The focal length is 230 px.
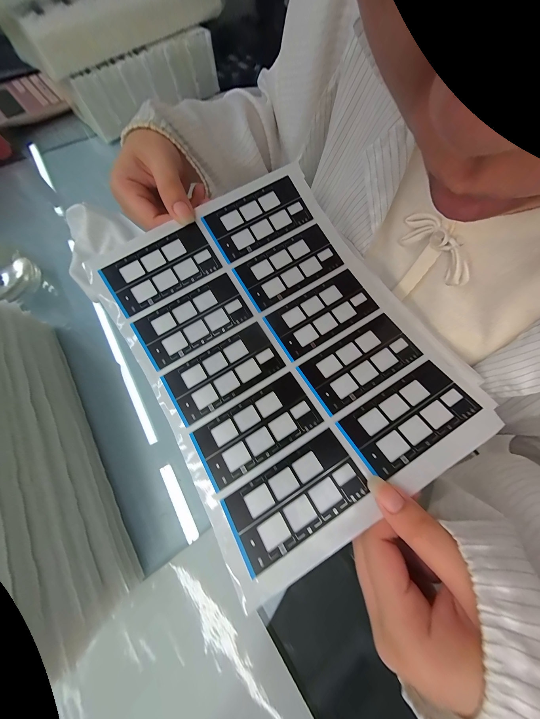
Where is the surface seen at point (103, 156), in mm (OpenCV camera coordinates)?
(-292, -356, 400)

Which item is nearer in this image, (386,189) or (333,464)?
(333,464)

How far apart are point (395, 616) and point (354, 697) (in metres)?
0.219

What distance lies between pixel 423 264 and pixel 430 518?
0.202 metres

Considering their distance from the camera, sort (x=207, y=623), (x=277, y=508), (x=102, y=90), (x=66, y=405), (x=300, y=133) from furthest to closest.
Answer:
(x=102, y=90) > (x=300, y=133) > (x=66, y=405) > (x=207, y=623) > (x=277, y=508)

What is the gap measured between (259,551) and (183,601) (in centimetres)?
10.4

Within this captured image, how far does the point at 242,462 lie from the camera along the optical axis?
162 millimetres

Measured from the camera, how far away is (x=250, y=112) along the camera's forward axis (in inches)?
10.56

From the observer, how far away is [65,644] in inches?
5.23

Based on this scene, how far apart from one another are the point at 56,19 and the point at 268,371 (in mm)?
474

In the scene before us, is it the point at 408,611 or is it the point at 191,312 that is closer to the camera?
the point at 408,611

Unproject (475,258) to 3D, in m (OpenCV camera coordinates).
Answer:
(0.160, -0.078, 0.177)

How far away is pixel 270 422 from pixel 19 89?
2.113 feet

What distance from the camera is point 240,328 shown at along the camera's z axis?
192mm

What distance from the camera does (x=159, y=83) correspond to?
335 mm

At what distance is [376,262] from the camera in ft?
0.809

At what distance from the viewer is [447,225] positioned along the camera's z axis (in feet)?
0.594

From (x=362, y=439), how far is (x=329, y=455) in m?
0.026

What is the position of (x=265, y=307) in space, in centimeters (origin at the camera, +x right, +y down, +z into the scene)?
(-0.4, -4.4, 19.6)

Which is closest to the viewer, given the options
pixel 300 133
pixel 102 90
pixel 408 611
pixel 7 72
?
pixel 408 611

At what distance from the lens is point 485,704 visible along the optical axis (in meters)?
0.088

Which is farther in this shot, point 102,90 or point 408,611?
point 102,90

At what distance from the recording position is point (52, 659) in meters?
0.127
